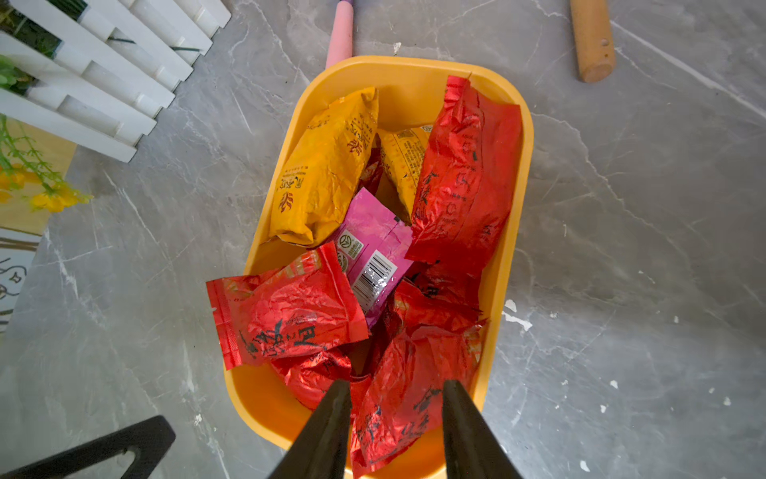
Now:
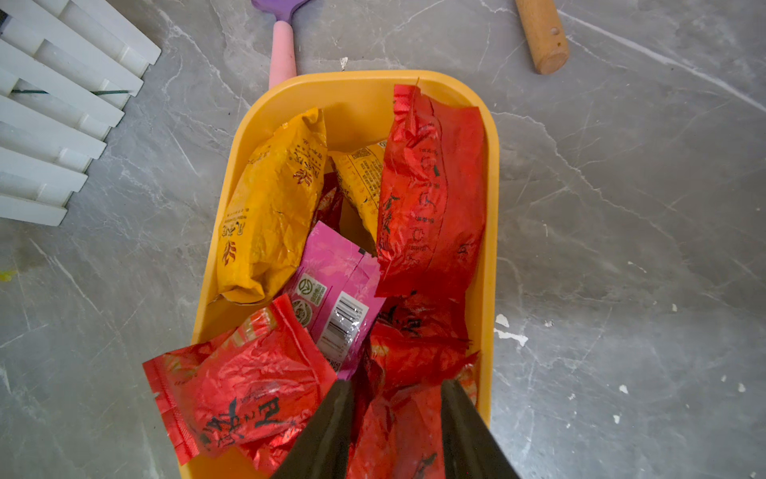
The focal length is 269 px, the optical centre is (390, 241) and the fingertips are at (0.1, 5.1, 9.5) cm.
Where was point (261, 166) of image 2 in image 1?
[321, 132]
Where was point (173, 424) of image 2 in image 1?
[224, 336]
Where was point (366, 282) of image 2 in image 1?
[397, 246]
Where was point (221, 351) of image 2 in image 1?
[275, 279]
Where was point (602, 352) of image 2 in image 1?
[599, 348]
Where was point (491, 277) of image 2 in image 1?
[508, 261]
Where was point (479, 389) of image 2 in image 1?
[483, 351]
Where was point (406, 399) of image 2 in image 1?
[423, 339]
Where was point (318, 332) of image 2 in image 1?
[352, 281]
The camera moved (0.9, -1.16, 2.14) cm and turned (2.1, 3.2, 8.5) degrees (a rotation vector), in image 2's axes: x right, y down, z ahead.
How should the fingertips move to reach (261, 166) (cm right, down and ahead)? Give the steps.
Match in image 1: (321, 132)
Lens distortion: small
Corrected for the turn = (321, 132) rotated by (-2.1, -3.2, -8.5) degrees = (291, 154)
Shift in x = 291 − 261 = 30 px
Pixels from centre = 291 − 390 = -99 px
Depth = (focal length × move right − pixels from centre × move ahead) ÷ shift = (269 × 0.9 − (-99) × 2.14) ÷ 30 = (242.1 − (-211.86)) ÷ 30 = 453.96 ÷ 30 = 15.1 cm
Right of the camera ≈ -7.3 cm
Down from the camera ≈ -3.9 cm
Offset = (right, down, depth) − fingertips = (-7.3, -3.9, 15.1) − (0.1, 5.1, 9.5) = (-7.4, -9.0, 5.6) cm
Would the fingertips close on that exact spot? no
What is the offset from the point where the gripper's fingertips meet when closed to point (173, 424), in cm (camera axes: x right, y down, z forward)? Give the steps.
Match in image 1: (224, 336)
Lens distortion: small, but non-square pixels can throw off triangulation
Depth ≈ 13.7 cm
Right of the camera ≈ -11.1 cm
Down from the camera ≈ 8.7 cm
Offset = (right, down, depth) − fingertips = (-11.1, 8.7, 13.7) − (0.1, 5.1, 9.5) = (-11.2, 3.6, 4.2) cm
Would the fingertips close on that exact spot? no
